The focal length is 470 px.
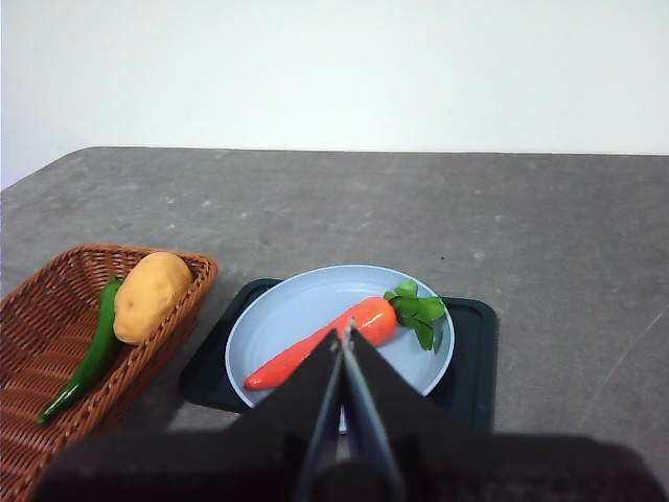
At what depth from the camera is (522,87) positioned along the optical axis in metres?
0.687

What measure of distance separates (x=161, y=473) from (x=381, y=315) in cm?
36.2

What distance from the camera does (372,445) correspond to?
87 millimetres

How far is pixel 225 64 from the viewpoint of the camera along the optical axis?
80.0cm

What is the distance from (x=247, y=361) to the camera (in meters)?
0.416

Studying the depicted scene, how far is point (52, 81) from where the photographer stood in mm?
917

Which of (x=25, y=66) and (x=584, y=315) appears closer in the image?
(x=584, y=315)

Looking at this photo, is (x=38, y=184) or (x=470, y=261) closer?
(x=470, y=261)

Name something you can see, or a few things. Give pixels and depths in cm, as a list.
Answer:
- plate (283, 315): 46.5 cm

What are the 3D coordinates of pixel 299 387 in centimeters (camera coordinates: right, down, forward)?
(-0.9, 2.7, 9.3)

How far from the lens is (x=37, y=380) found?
438 mm

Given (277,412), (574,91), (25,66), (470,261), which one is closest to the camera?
(277,412)

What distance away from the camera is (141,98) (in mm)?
885

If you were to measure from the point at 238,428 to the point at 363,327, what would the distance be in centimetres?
33.3

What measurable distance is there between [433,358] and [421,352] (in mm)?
16

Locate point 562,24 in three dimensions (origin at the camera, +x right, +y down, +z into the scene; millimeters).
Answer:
(292, -298, 627)

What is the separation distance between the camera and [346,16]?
703mm

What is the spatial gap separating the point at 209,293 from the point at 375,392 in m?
0.469
